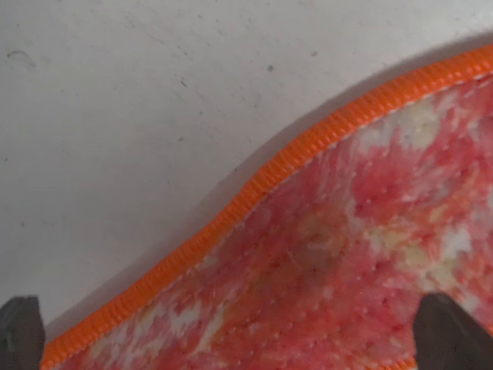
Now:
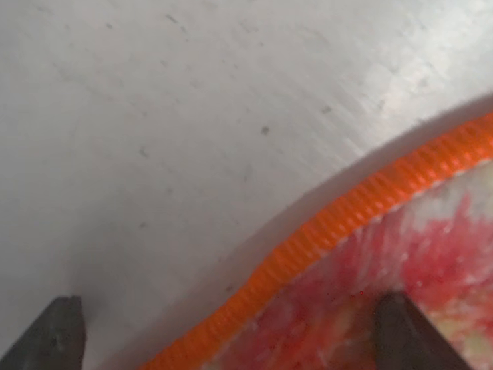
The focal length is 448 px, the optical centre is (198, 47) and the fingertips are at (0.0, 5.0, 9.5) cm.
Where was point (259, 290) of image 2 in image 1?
[248, 198]
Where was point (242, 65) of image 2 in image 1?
[254, 19]
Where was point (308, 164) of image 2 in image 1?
[302, 95]
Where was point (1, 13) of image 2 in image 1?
out of view
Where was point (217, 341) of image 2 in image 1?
[216, 237]
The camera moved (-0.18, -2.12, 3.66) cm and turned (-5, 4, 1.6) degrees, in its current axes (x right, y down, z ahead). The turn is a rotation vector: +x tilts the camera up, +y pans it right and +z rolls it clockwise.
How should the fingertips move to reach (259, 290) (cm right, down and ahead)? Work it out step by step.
In image 1: (248, 198)
Lens distortion: small
Without the rotation = (248, 198) rotated by (5, -4, -1.6) degrees = (219, 154)
Shift in y = 154 - 290 = -136 px
Pixels from centre = 154 - 47 = 107 px
Depth = (focal length * move down - pixels from centre * move ahead) / shift = (448 * (-2.12) - 107 * 3.66) / (-136) = (-949.76 - 391.62) / (-136) = -1341.38 / (-136) = 9.9 cm
Right of the camera: about 1.3 cm
Down from the camera: about 5.0 cm
From the fingertips = (right, down, depth) - fingertips = (1.3, 5.0, 9.9) - (0.0, 5.0, 9.5) = (1.3, 0.0, 0.4) cm
Is that point where the fingertips would close? yes
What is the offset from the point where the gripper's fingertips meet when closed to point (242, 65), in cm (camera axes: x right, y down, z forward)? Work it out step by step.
In image 1: (254, 19)
Lens distortion: small
Without the rotation = (254, 19) rotated by (5, -4, -1.6) degrees = (221, -21)
Shift in y = -21 - 65 = -86 px
Pixels from centre = -21 - 47 = -68 px
Depth = (focal length * move down - pixels from centre * move ahead) / shift = (448 * (-2.12) - (-68) * 3.66) / (-86) = (-949.76 - (-248.88)) / (-86) = -700.88 / (-86) = 8.1 cm
Right of the camera = (x - centre x) * depth / focal length = (242 - 198) * 8.1 / 448 = 0.8 cm
Down from the camera = (y - centre y) * depth / focal length = (65 - 47) * 8.1 / 448 = 0.3 cm
From the fingertips = (right, down, depth) - fingertips = (0.8, 0.3, 8.1) - (0.0, 5.0, 9.5) = (0.8, -4.7, -1.4) cm
Is that point where the fingertips would close? no
